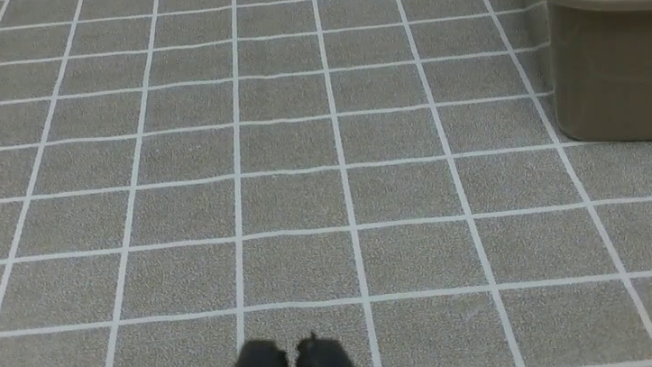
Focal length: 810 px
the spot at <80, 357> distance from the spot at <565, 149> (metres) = 0.221
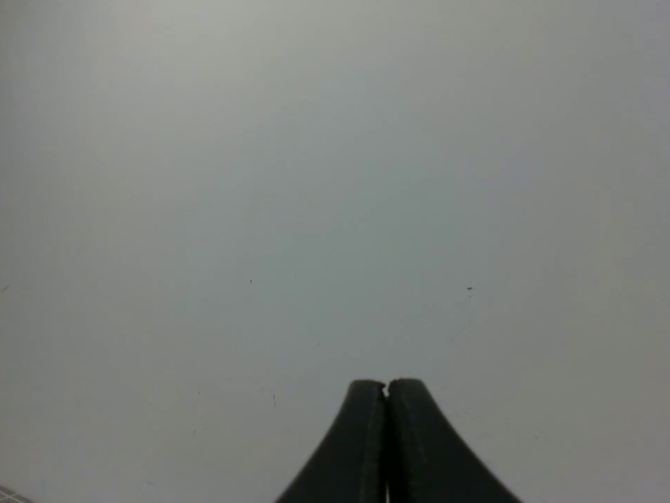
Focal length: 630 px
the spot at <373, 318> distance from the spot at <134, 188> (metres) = 0.338
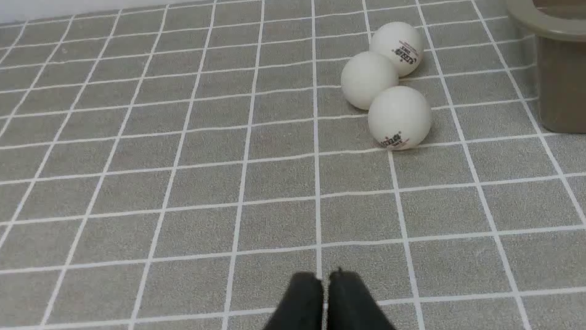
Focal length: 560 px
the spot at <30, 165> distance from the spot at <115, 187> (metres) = 0.074
